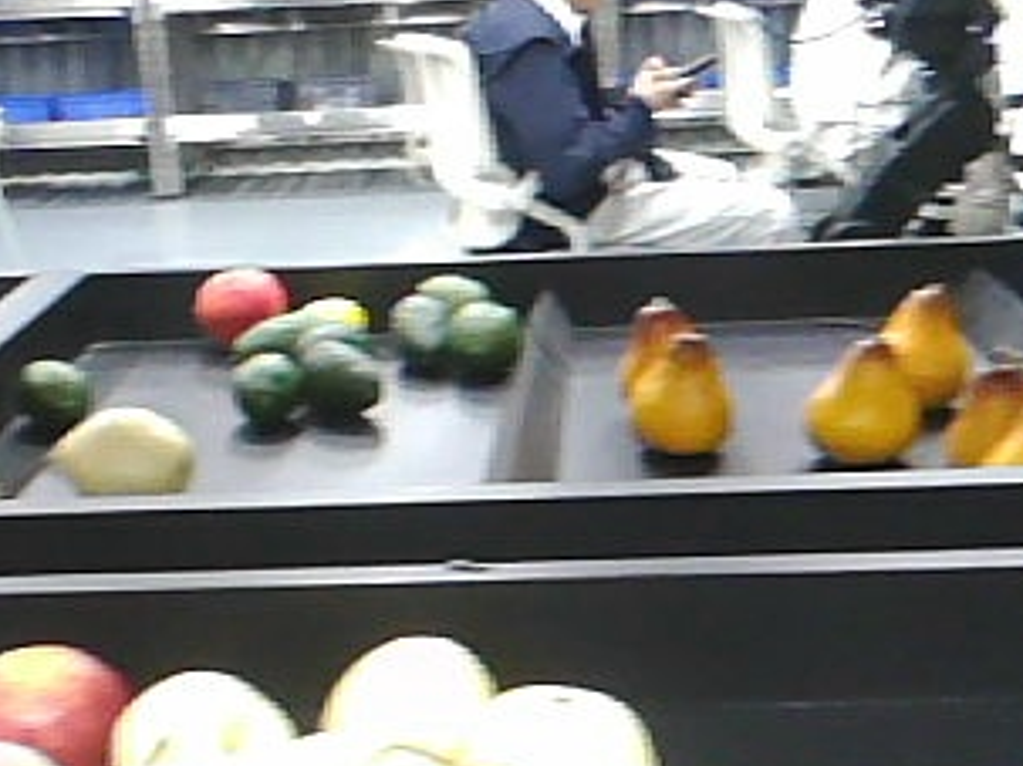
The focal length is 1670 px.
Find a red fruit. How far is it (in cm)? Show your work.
Position in the image: (234, 298)
Edges: (201, 320), (274, 277)
Size in the image = sqrt((274 - 201)**2 + (320 - 277)**2) = 85 px
Physical size ~ 7.9 cm
Depth = focal length * physical size / size in the image = 1670 * 7.9 / 85 = 155.2 cm
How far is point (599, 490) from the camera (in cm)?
92.6
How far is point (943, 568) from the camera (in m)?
0.807
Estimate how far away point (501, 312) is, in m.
1.444
